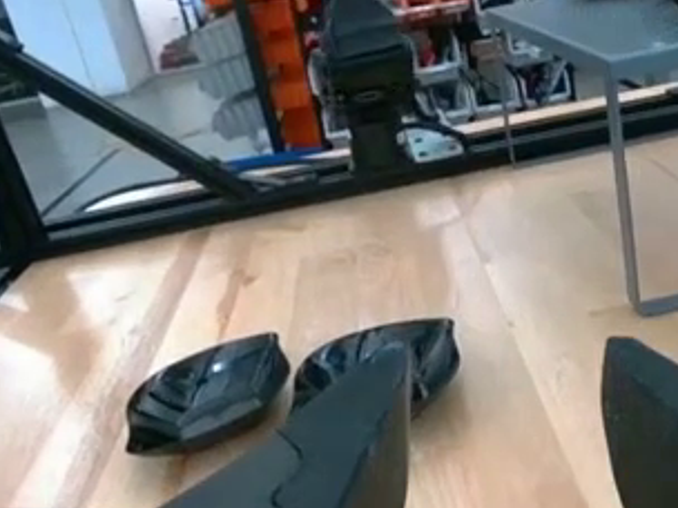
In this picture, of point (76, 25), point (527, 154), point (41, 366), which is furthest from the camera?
point (76, 25)

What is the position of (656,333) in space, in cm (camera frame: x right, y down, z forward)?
(18.1, 4.5, 39.3)

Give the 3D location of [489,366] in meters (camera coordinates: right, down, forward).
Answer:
(0.086, 0.064, 0.405)

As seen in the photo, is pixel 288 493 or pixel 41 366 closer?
pixel 288 493

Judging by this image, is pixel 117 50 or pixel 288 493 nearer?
pixel 288 493

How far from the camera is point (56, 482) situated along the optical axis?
40.4 cm

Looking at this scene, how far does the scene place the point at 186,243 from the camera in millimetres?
704

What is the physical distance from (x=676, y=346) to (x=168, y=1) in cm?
427.0

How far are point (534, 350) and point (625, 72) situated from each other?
0.162m

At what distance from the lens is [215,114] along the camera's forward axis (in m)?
2.543

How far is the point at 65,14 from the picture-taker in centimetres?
408.2

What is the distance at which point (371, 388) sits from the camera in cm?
8.6

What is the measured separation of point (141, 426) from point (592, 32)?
0.345m

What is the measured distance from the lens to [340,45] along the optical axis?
0.669 m

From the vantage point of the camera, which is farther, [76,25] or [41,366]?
[76,25]

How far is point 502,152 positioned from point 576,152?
7.4 centimetres

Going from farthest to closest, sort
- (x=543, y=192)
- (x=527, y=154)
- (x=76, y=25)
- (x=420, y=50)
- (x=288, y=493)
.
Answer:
(x=76, y=25) → (x=420, y=50) → (x=527, y=154) → (x=543, y=192) → (x=288, y=493)

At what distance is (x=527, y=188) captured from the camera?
2.102 ft

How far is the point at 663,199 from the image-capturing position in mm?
551

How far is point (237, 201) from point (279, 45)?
5.582ft

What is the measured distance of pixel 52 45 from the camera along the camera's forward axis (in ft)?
13.614

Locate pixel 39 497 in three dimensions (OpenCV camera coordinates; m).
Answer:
(-0.154, 0.127, 0.396)

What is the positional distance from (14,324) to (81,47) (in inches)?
152.86
